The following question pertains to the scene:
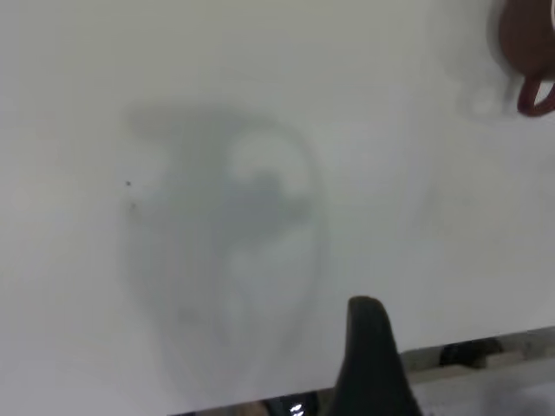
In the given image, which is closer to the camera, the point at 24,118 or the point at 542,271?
the point at 24,118

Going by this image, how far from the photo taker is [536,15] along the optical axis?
413mm

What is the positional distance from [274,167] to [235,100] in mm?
71

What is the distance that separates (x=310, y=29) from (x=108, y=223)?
0.845 feet

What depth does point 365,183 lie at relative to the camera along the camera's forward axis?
0.50 m

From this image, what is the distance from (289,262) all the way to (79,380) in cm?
23.3

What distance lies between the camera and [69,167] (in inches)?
19.33

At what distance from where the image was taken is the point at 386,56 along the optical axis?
48.7cm

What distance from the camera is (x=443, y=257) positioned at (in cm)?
51.6

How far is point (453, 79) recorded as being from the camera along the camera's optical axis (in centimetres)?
49.3

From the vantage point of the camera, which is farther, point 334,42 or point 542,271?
point 542,271

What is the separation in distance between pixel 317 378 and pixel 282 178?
202 millimetres

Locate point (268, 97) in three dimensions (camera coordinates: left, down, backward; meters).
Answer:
(0.014, -0.108, -0.488)

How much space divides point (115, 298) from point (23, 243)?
0.322ft

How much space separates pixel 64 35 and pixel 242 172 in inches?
7.73

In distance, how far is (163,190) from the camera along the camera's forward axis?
0.50 metres

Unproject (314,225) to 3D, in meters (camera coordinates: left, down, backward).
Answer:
(-0.030, 0.011, -0.507)

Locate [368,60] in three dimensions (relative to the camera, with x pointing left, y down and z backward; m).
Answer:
(-0.078, -0.141, -0.487)

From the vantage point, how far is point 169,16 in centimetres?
47.5

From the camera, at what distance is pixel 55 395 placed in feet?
1.71
